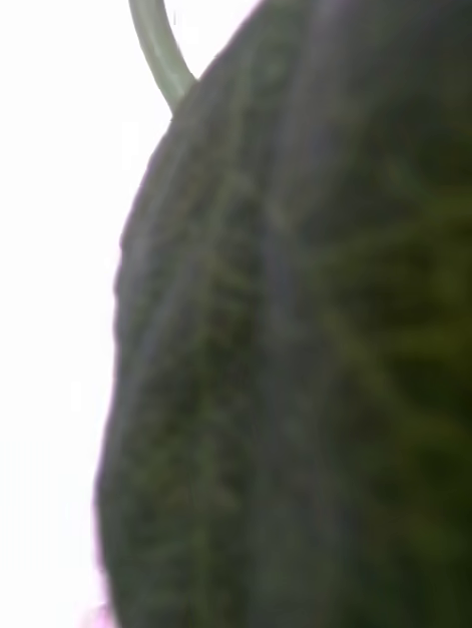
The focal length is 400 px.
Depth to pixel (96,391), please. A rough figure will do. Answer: 19 cm
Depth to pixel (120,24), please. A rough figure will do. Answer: 19 cm
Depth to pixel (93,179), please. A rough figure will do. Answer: 19 cm
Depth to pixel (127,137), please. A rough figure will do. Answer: 19 cm
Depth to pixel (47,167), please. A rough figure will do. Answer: 19 cm
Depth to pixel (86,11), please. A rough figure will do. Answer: 19 cm
